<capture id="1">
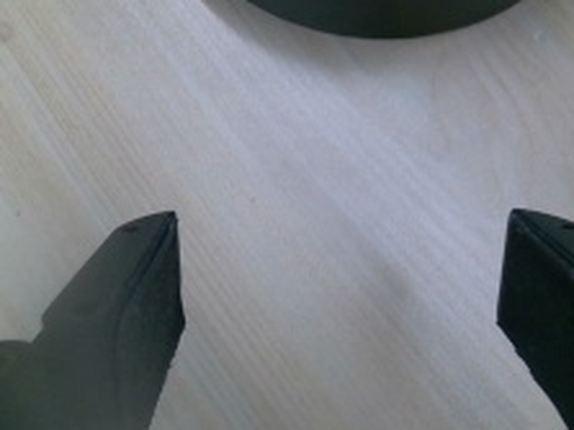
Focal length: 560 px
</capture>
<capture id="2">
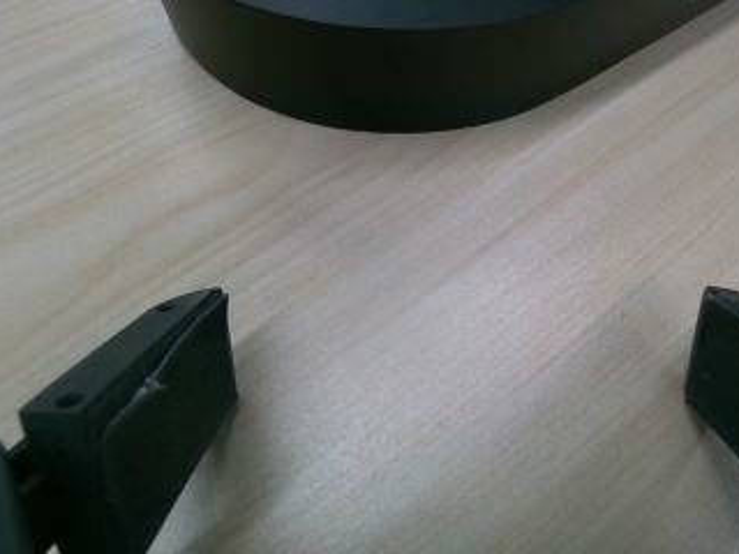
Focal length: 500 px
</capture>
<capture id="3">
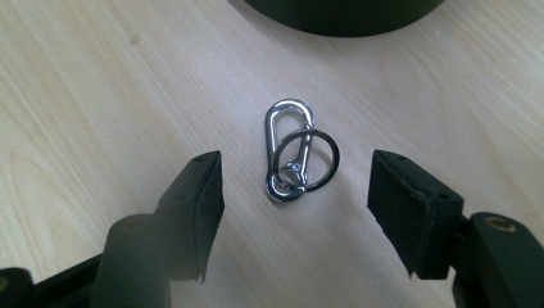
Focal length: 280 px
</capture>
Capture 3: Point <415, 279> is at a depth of 4.7 inches.
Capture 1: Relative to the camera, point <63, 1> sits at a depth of 6.7 inches.
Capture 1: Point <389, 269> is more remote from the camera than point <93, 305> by 3.4 inches.
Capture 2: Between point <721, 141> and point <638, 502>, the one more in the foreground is point <638, 502>.
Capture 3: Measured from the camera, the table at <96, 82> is 5.6 inches away.
